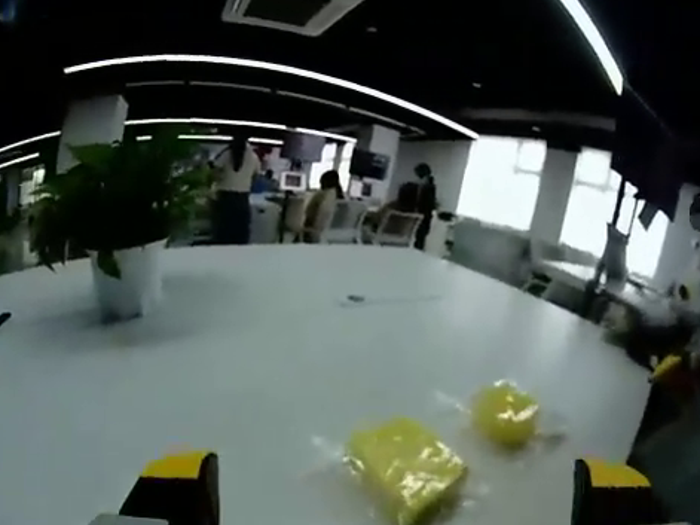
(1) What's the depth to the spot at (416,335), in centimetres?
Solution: 54.6
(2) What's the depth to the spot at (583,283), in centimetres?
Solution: 181.3
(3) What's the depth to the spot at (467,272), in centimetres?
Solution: 114.8
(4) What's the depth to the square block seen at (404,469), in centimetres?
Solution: 20.2
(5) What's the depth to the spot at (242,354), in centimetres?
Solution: 41.4
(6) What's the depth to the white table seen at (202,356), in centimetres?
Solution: 39.3
